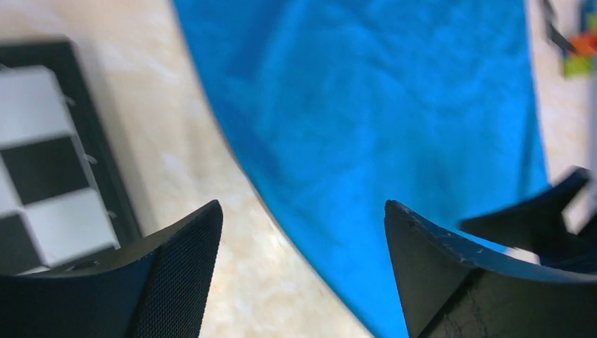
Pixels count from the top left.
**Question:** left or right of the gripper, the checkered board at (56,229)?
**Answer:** Left, I think.

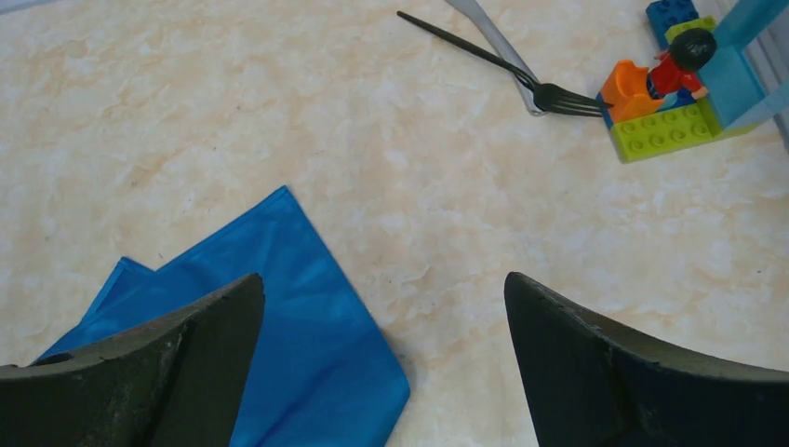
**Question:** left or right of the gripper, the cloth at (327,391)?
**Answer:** Left, I think.

